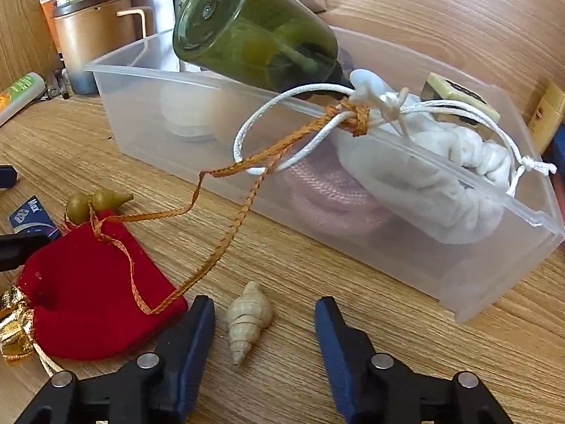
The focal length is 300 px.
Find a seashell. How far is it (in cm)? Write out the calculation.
Location: (248, 319)
Opposite edges: (227, 309), (261, 334)
Size in pixels = sqrt((261 - 227)^2 + (334 - 309)^2) = 42 px
Actual size: about 1.7 cm
Distance from the camera = focal length * actual size / size in pixels = 300 * 1.7 / 42 = 12.1 cm
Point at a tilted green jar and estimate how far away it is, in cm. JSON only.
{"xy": [258, 34], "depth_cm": 7.6}
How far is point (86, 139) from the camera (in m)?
0.212
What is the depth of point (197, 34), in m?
0.080
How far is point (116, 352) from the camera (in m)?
0.108
